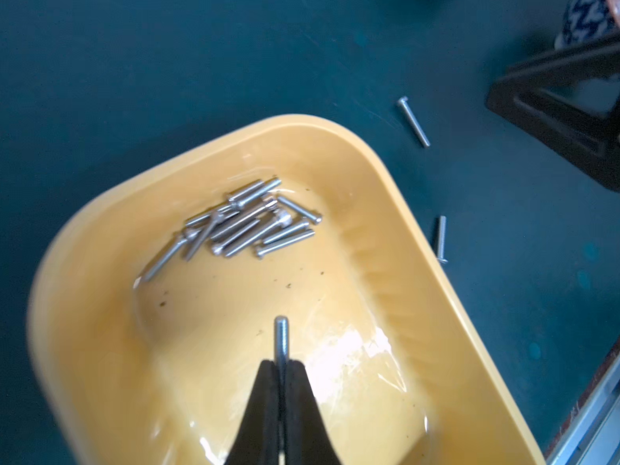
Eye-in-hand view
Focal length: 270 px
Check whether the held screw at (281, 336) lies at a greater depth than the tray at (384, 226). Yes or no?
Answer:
No
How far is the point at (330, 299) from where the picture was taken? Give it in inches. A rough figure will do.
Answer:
7 in
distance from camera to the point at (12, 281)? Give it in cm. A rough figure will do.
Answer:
13 cm
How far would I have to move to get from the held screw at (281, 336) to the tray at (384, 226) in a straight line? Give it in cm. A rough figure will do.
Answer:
9 cm
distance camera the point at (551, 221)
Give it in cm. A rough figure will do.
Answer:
26 cm
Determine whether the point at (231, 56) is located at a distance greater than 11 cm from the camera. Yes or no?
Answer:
Yes
